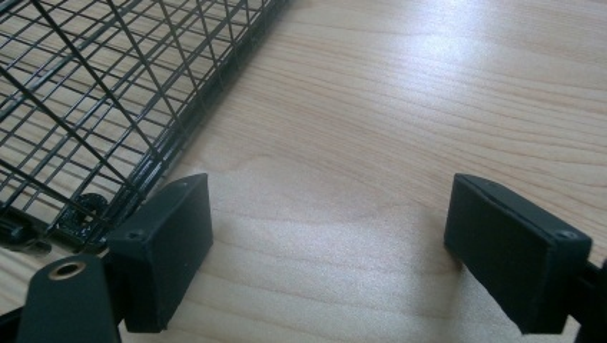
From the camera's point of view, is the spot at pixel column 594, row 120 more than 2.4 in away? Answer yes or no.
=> Yes.
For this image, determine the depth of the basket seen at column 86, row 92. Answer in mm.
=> 133 mm.
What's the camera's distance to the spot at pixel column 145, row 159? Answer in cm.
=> 10.5 cm.
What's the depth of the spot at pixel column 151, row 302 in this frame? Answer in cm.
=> 6.1 cm.
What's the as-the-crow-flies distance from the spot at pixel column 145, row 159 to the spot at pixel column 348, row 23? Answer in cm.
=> 11.6 cm.
